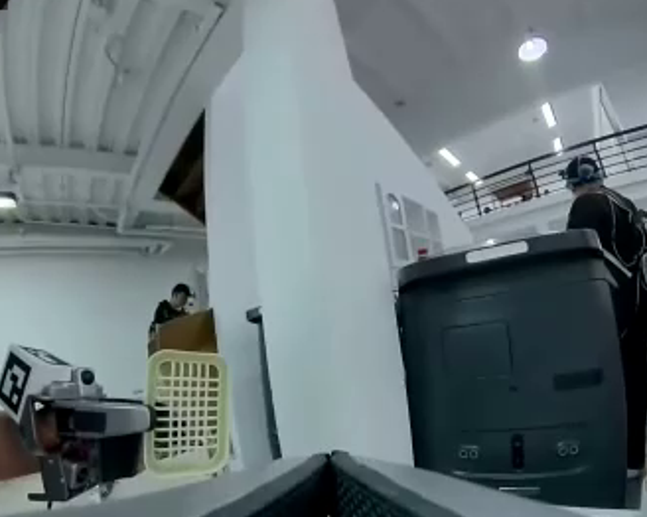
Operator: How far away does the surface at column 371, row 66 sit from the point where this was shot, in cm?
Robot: 388.8 cm
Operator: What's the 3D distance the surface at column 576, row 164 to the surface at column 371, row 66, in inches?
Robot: 138.5 in
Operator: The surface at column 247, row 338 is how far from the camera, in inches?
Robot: 52.1 in
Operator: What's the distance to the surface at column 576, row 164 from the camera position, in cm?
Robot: 121.6 cm
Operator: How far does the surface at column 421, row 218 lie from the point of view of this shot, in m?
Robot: 2.600 m
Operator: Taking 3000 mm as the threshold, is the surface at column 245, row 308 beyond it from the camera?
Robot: no
